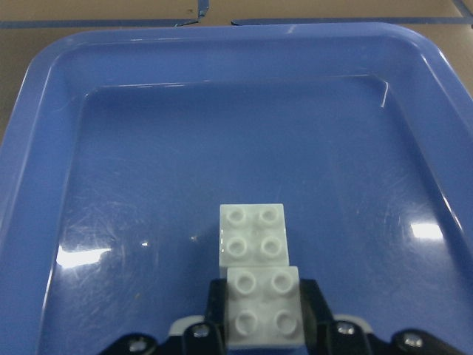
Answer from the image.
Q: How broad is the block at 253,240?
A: 31 millimeters
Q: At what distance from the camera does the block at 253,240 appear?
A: 159 millimeters
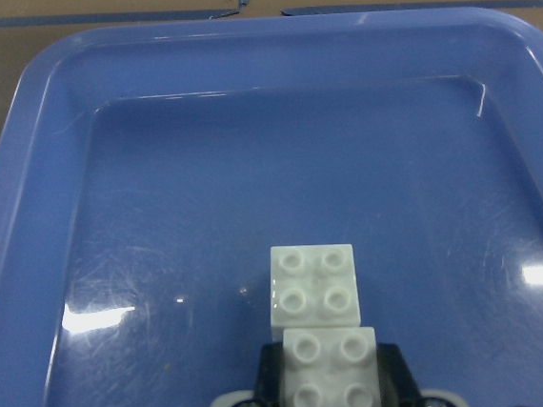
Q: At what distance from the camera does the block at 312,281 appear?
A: 162 millimeters
